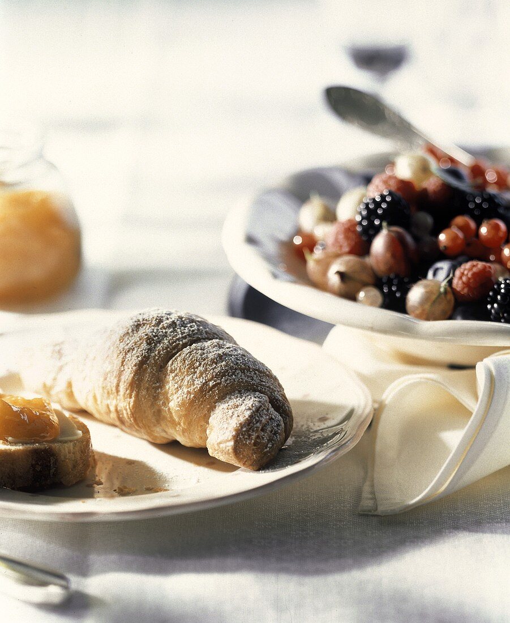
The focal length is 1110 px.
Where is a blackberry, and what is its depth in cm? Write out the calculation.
Location: (381, 213)
Edges: (356, 225), (407, 204)
Size in pixels = sqrt((407 - 356)**2 + (225 - 204)**2) = 55 px
Actual size ~ 3.0 cm
Distance from the camera = focal length * actual size / size in pixels = 1110 * 3.0 / 55 = 60.5 cm
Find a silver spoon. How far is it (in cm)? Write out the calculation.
Location: (384, 122)
Edges: (325, 93), (472, 162)
Size in pixels = sqrt((472 - 325)**2 + (162 - 93)**2) = 162 px
Actual size ~ 10.0 cm
Distance from the camera = focal length * actual size / size in pixels = 1110 * 10.0 / 162 = 68.5 cm
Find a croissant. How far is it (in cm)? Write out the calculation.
Location: (167, 384)
Edges: (33, 350), (291, 418)
Size in pixels = sqrt((291 - 33)**2 + (418 - 350)**2) = 267 px
Actual size ~ 12.0 cm
Distance from the camera = focal length * actual size / size in pixels = 1110 * 12.0 / 267 = 49.9 cm
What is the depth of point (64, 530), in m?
0.46
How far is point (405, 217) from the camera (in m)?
0.59
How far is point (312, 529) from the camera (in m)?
0.46
